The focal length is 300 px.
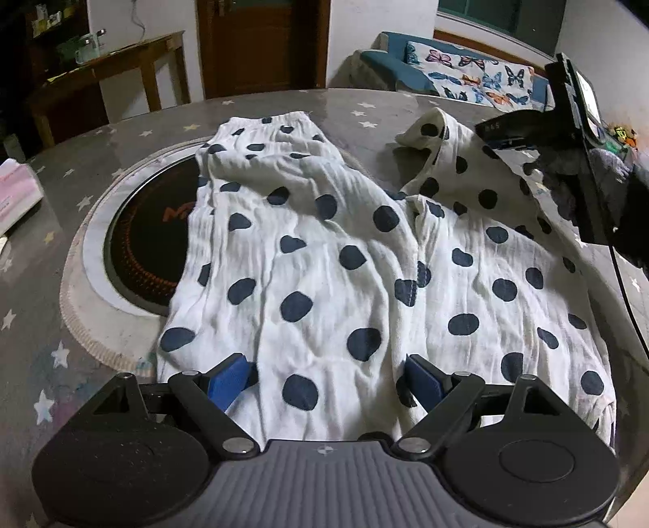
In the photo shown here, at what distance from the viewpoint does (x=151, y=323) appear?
0.173 metres

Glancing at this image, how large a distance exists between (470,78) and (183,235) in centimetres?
221.7

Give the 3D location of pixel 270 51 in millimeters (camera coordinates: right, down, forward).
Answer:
(-397, -1672, 1647)

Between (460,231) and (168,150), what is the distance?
0.344 metres

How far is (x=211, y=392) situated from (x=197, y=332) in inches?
3.00

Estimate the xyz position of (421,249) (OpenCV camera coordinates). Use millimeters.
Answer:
(67, -26, 206)

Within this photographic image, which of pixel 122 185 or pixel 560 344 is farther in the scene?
pixel 122 185

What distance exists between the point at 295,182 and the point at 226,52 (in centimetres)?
216.1

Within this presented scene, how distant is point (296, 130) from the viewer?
1.070 feet

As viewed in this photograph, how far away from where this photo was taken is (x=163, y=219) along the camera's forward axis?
237mm

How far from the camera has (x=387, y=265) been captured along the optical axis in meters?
0.189

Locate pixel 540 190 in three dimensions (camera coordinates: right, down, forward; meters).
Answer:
(0.284, -0.128, 0.311)

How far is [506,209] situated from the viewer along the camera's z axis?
247 millimetres

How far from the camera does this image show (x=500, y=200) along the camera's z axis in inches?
9.78

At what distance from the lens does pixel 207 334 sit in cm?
16.4

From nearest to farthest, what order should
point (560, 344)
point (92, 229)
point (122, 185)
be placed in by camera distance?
point (560, 344) < point (92, 229) < point (122, 185)

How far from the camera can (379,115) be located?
15.40 inches

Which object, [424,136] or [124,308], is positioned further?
[424,136]

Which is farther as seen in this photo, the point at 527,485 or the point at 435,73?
the point at 435,73

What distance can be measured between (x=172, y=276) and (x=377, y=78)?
1.616 meters

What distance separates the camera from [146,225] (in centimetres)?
23.2

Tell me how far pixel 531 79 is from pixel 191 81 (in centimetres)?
255.7

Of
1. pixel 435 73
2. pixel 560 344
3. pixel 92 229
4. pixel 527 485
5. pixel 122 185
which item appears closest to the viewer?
pixel 527 485
